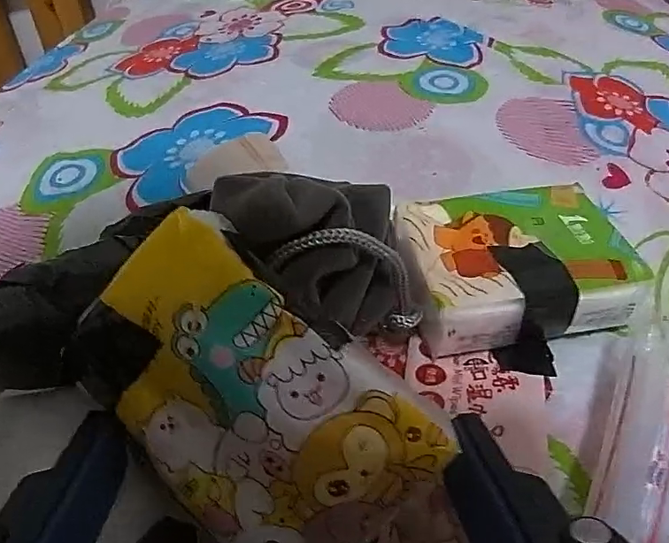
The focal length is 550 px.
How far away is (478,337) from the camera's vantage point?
0.144 m

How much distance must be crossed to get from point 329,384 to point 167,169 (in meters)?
0.177

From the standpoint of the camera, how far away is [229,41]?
355mm

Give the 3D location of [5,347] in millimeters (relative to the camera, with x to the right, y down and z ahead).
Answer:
(-74, 17, 106)

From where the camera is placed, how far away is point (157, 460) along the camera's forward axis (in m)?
0.103

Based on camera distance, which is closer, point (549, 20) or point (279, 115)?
point (279, 115)

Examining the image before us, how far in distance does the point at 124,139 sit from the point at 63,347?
188 mm

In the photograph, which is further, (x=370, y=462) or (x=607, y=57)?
(x=607, y=57)

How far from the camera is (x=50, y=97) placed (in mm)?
323

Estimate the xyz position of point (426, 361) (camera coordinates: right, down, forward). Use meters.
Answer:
(0.026, 0.025, 0.149)

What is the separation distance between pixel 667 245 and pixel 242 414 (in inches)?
7.04

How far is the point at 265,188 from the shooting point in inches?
4.85

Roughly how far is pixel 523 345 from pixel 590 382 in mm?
27

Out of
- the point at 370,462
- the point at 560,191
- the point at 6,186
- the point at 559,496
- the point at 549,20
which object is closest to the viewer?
the point at 370,462

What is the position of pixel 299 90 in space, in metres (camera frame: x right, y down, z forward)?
(-0.018, -0.099, 0.288)

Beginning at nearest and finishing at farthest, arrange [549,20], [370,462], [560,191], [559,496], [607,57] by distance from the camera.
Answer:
[370,462] < [559,496] < [560,191] < [607,57] < [549,20]

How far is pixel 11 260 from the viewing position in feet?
0.675

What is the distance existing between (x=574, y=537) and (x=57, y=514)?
8.2cm

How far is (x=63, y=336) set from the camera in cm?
10.9

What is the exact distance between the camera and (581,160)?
229 millimetres

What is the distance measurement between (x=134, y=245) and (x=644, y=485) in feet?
0.442

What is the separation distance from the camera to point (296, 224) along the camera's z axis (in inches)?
4.86
